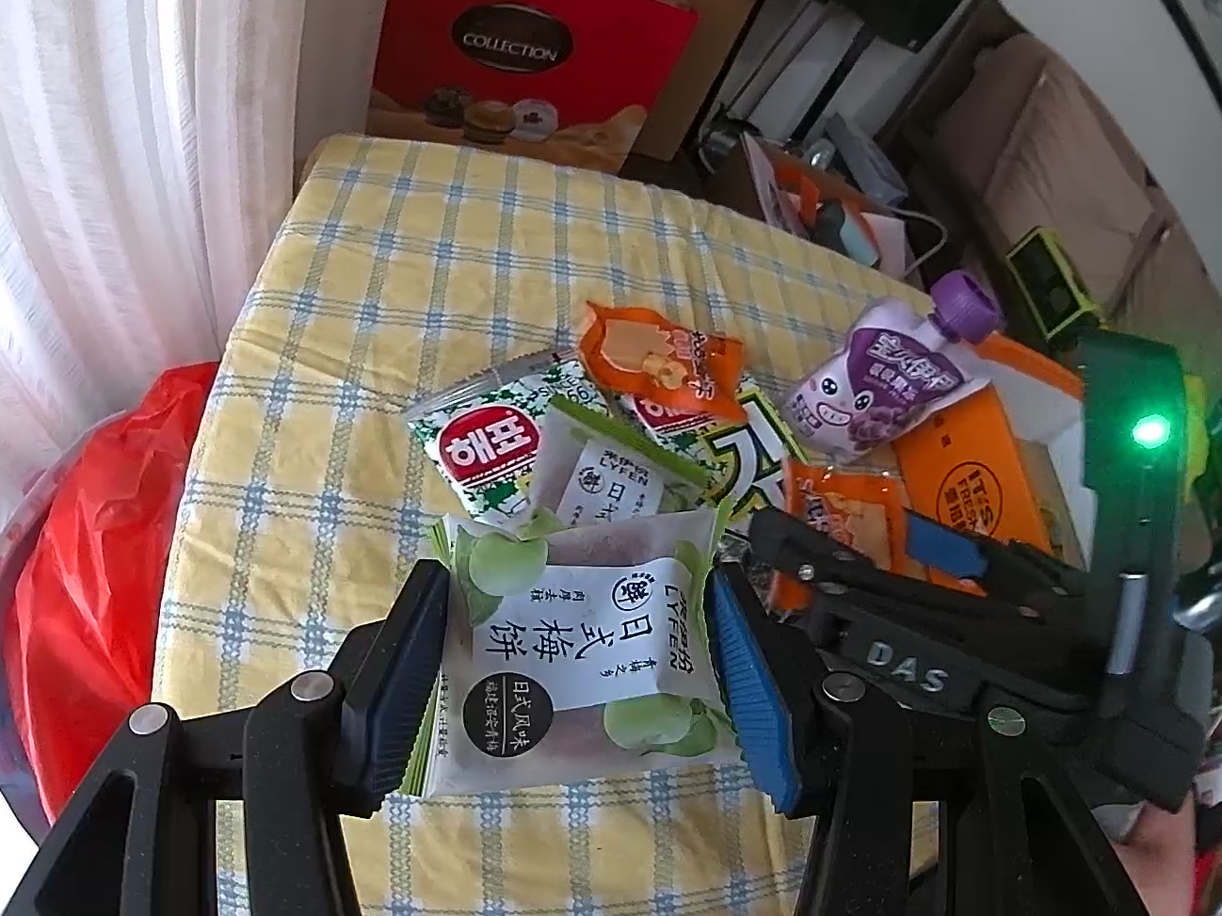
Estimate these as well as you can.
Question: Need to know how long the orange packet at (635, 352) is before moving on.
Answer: 7.5 cm.

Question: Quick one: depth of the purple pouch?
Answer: 23.2 cm.

